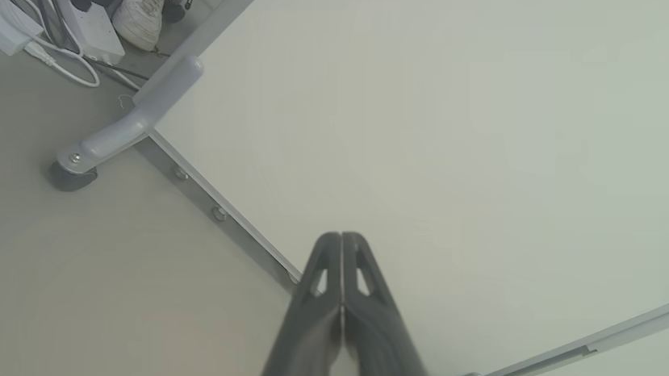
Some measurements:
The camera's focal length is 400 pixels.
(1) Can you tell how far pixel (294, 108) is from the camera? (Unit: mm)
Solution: 713 mm
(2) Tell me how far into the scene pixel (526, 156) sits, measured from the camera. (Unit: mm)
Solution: 693 mm
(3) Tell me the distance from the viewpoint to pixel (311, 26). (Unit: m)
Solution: 0.647 m
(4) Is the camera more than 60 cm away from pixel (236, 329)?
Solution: yep
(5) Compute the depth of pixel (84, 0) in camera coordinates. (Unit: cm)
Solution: 90.5 cm
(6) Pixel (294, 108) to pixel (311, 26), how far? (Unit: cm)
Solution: 14.0 cm
